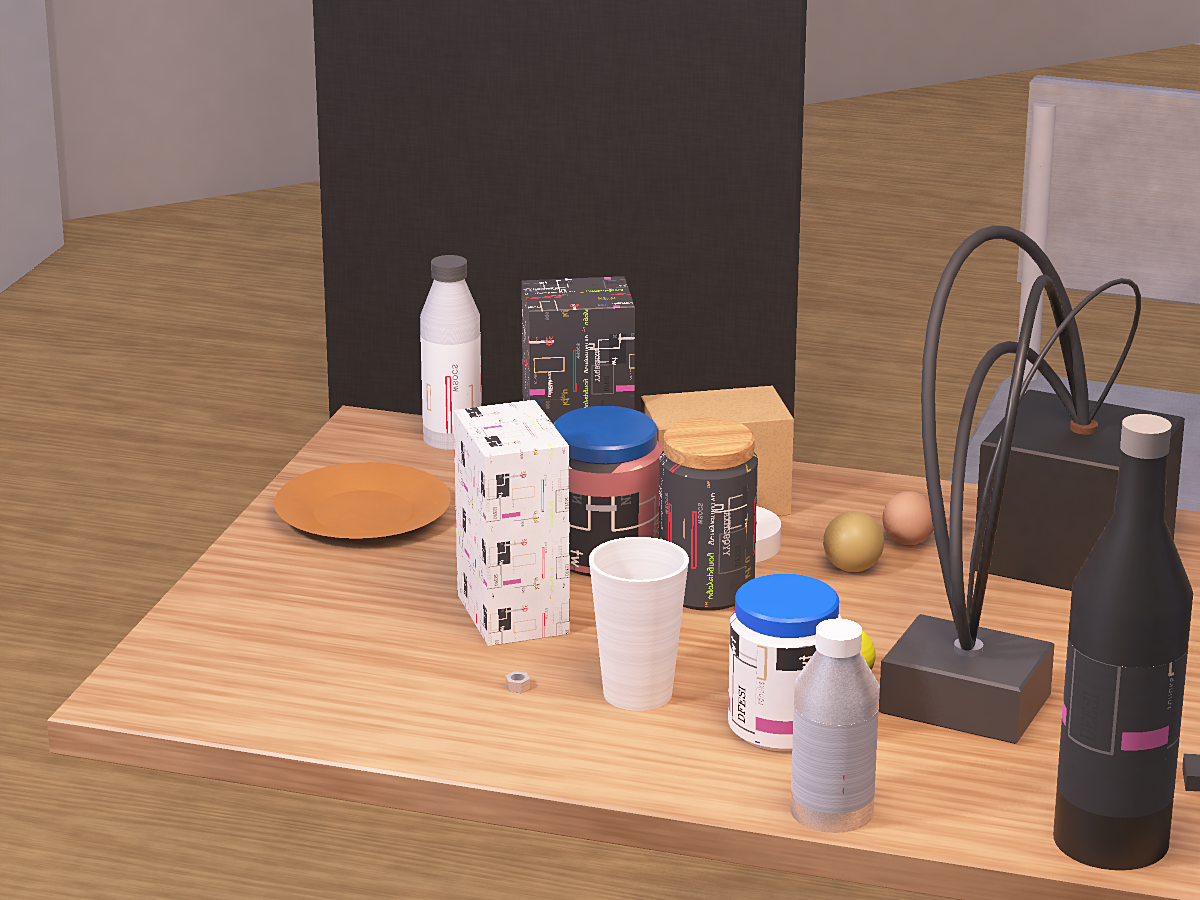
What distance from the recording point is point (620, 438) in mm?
2257

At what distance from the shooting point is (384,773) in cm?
202.5

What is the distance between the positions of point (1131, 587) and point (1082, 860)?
0.201 metres

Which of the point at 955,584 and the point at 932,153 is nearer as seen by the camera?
the point at 955,584

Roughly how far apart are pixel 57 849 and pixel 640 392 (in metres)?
1.266

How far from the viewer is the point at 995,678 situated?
2052mm

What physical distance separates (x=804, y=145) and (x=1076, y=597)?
4167 mm

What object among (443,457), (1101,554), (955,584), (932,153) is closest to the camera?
(1101,554)

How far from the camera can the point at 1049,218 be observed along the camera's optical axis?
3.621m

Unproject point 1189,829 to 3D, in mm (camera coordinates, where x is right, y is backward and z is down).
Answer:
(392, -1957, 253)

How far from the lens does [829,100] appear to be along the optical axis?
623.3cm

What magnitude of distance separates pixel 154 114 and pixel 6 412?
3.296 ft

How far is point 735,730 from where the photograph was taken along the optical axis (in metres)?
2.059

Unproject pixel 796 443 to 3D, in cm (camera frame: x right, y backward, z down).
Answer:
(31.0, -464.0, -1.0)

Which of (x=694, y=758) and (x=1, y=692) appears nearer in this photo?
(x=694, y=758)

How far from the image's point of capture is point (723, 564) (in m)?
2.219

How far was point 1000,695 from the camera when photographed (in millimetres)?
2047
